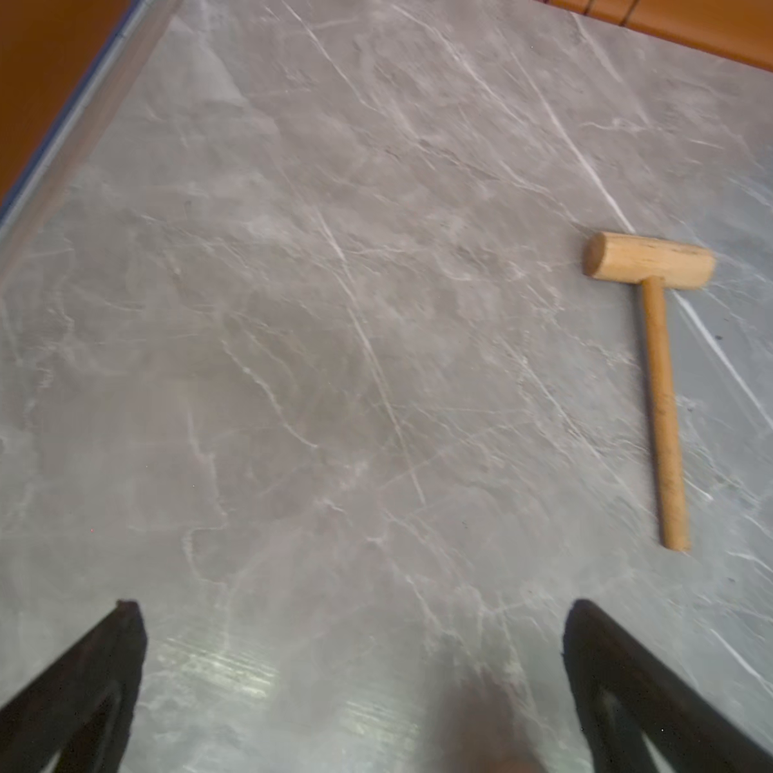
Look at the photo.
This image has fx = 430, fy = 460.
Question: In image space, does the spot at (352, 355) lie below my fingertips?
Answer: No.

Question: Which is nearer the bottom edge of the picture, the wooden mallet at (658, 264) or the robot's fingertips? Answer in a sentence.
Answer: The robot's fingertips are nearer the bottom of the picture than the wooden mallet at (658, 264).

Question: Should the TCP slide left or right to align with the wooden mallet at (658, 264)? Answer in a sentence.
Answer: With the gripper as reference, the wooden mallet at (658, 264) sits to the right.

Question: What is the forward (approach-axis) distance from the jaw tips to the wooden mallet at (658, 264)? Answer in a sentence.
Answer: In the pointing direction, the distance still to close between the jaws and the wooden mallet at (658, 264) is 209 mm.

